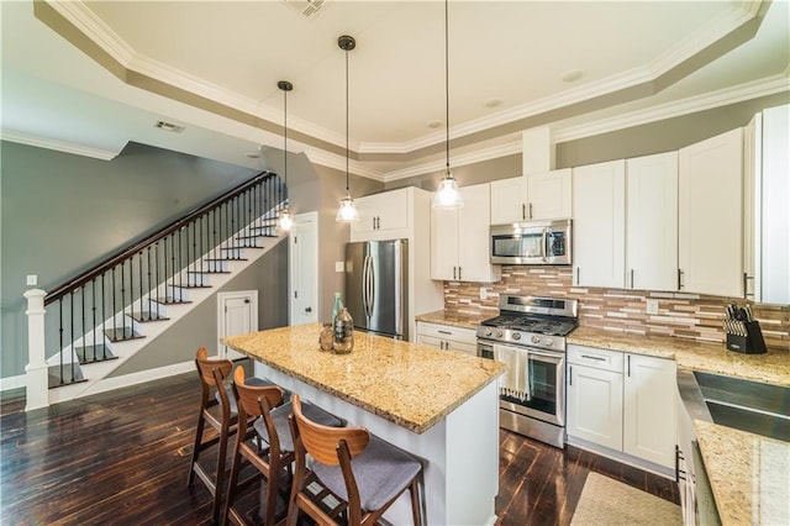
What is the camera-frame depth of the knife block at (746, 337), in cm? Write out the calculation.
Edges: (726, 337), (764, 337)
Actual size across the view ≈ 25.8 cm
Size in pixels = 764 − 726 = 38 px
Focal length ≈ 310 px
Distance = focal length × actual size / size in pixels = 310 × 25.8 / 38 = 210.5 cm
